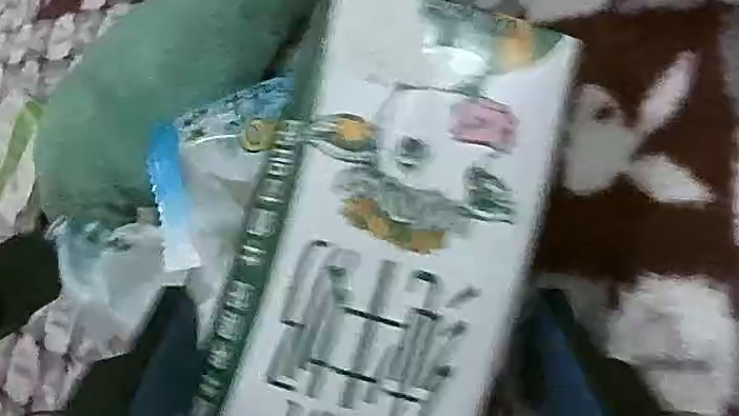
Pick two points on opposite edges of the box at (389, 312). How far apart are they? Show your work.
True size ≈ 4.7 cm
Endpoints: (231, 267), (505, 345)
Size in the image = √((505 - 231)² + (345 - 267)²) = 285 px
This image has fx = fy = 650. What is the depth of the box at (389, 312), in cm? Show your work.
Distance = focal length × true size / size in the image = 650 × 4.7 / 285 = 10.7 cm
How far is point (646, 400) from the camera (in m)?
0.082
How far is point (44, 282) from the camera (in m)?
0.146
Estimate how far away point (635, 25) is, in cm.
13.0
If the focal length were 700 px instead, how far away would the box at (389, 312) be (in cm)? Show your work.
Distance = focal length × true size / size in the image = 700 × 4.7 / 285 = 11.5 cm
